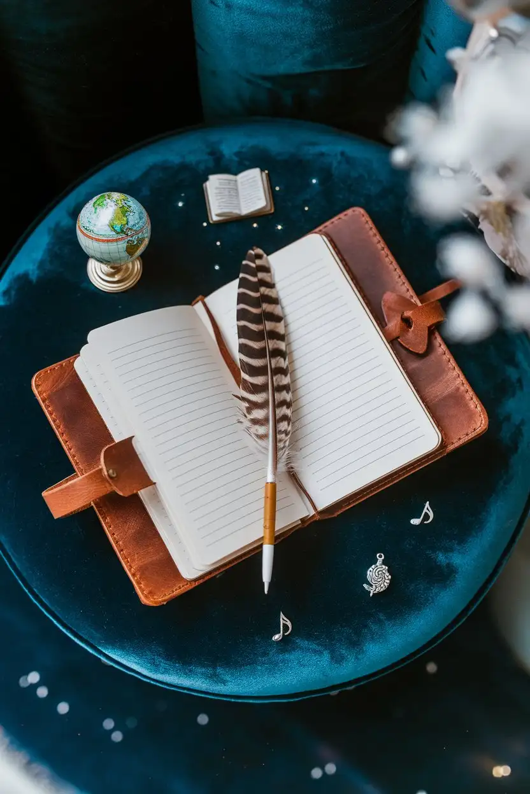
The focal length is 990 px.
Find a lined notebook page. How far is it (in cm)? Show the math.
Location: (337, 377)
Endpoints: (285, 249), (378, 477)
Size in the image = sqrt((378 - 285)^2 + (477 - 249)^2) = 246 px
True size: about 17.8 cm
Distance from the camera = focal length * true size / size in the image = 990 * 17.8 / 246 = 71.6 cm
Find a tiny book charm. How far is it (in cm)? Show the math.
Location: (238, 195)
Endpoints: (206, 201), (270, 189)
Size in the image = sqrt((270 - 206)^2 + (201 - 189)^2) = 65 px
True size: about 5.2 cm
Distance from the camera = focal length * true size / size in the image = 990 * 5.2 / 65 = 79.2 cm
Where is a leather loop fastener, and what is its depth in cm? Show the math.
Location: (100, 480)
Endpoints: (48, 506), (140, 460)
Size in the image = sqrt((140 - 48)^2 + (506 - 460)^2) = 103 px
True size: about 6.9 cm
Distance from the camera = focal length * true size / size in the image = 990 * 6.9 / 103 = 66.3 cm
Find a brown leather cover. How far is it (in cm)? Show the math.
Location: (417, 367)
Endpoints: (96, 500), (452, 287)
Size in the image = sqrt((452 - 96)^2 + (500 - 287)^2) = 415 px
True size: about 29.7 cm
Distance from the camera = focal length * true size / size in the image = 990 * 29.7 / 415 = 70.9 cm
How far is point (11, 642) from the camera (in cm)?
89.6
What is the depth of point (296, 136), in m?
0.81
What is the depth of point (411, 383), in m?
0.72
